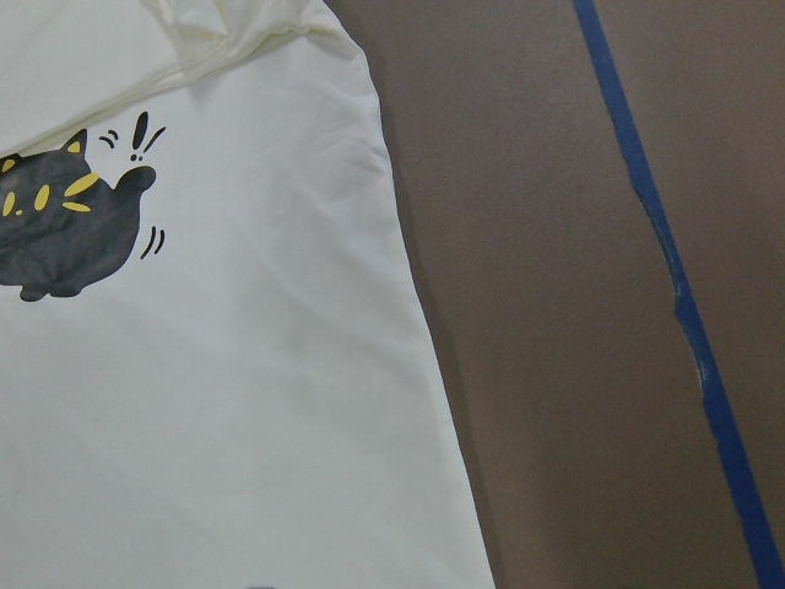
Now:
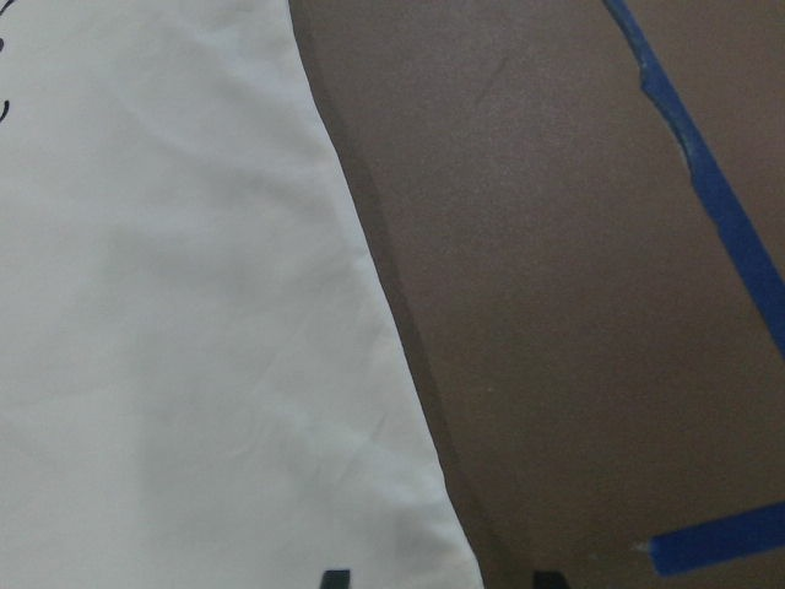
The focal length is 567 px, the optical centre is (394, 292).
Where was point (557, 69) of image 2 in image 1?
[609, 285]
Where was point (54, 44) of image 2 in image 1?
[199, 187]
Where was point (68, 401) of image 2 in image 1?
[228, 502]
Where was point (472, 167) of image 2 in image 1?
[535, 361]
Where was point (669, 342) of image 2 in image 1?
[669, 531]
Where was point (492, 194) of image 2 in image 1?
[549, 387]
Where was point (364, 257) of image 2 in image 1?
[448, 425]
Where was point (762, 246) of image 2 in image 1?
[748, 466]
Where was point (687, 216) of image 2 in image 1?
[695, 432]
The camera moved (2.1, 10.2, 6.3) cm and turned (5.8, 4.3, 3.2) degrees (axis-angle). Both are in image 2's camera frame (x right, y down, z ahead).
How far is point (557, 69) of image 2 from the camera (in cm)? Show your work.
In image 1: (609, 285)
Lens distortion: small
Corrected for the turn = (609, 285) rotated by (-5.8, -4.3, -3.2) degrees = (563, 331)
Parallax in y = 331 − 69 = 262 px
Pixels from centre = 331 − 292 = 39 px
Depth = (focal length × move down − pixels from centre × move ahead) ÷ parallax = (567 × 10.2 − 39 × 6.3) ÷ 262 = (5783.4 − 245.7) ÷ 262 = 5537.7 ÷ 262 = 21.1 cm
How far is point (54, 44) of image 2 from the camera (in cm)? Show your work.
In image 1: (199, 187)
Lens distortion: small
Corrected for the turn = (199, 187) rotated by (-5.8, -4.3, -3.2) degrees = (149, 256)
Parallax in y = 256 − 44 = 212 px
Pixels from centre = 256 − 292 = -36 px
Depth = (focal length × move down − pixels from centre × move ahead) ÷ parallax = (567 × 10.2 − (-36) × 6.3) ÷ 212 = (5783.4 − (-226.8)) ÷ 212 = 6010.2 ÷ 212 = 28.3 cm
